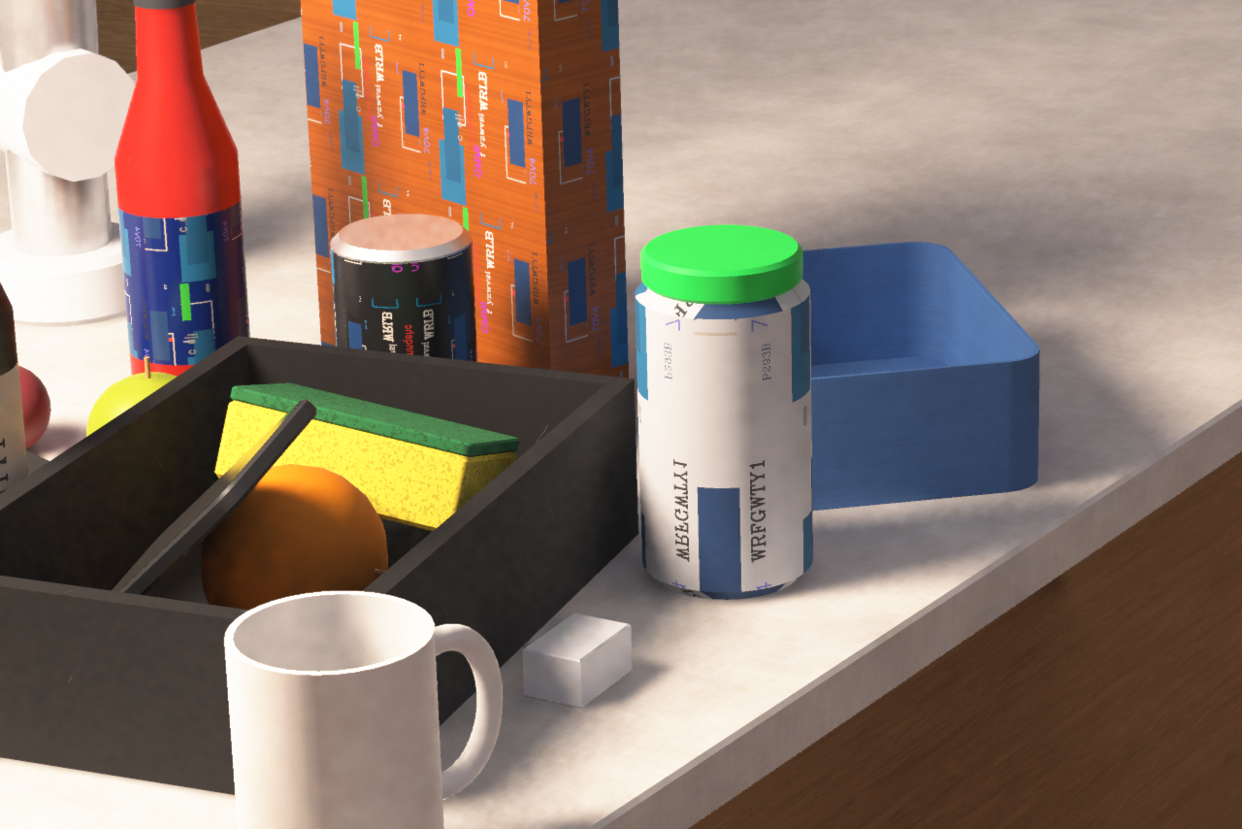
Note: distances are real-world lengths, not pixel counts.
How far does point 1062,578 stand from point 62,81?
210.1 centimetres

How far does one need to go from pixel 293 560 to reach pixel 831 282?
0.456m

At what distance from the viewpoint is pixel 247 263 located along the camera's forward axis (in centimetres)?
204.6

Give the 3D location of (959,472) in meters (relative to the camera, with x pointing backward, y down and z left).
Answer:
(-1.672, 0.027, -0.157)

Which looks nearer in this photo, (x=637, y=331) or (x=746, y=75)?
(x=637, y=331)

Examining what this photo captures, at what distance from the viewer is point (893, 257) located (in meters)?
1.834

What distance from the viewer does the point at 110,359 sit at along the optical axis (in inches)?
74.59

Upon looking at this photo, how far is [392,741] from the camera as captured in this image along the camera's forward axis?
4.198 ft

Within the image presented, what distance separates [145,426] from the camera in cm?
159.2

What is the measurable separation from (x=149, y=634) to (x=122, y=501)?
0.661ft

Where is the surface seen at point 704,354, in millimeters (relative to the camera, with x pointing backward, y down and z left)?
(-1525, -25, -36)

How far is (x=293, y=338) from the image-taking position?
1919 millimetres

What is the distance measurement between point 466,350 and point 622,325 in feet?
0.390

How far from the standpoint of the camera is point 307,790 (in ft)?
4.194

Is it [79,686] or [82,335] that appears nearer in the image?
[79,686]

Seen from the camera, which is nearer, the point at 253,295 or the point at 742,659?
the point at 742,659

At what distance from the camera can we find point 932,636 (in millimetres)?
1562
